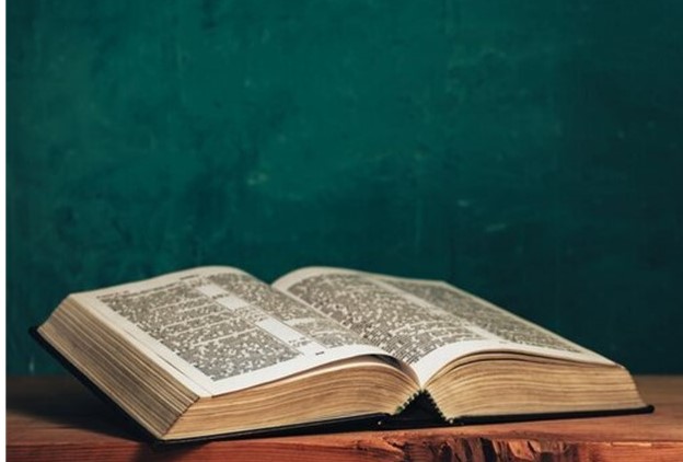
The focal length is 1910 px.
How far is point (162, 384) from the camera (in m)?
1.010
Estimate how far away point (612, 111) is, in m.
1.339
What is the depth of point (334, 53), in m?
1.342
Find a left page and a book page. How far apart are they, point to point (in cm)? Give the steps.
Left page: at (223, 328), depth ≈ 106.1 cm
Book page: at (421, 318), depth ≈ 111.4 cm
Gap in the image plane ≈ 11.3 cm
Depth gap = 111.4 - 106.1 = 5.3 cm
Total distance = √(gap in the image plane² + depth gap²) = √(11.3² + 5.3²) = 12.5 cm
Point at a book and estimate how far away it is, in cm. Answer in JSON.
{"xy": [321, 354], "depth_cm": 102.0}
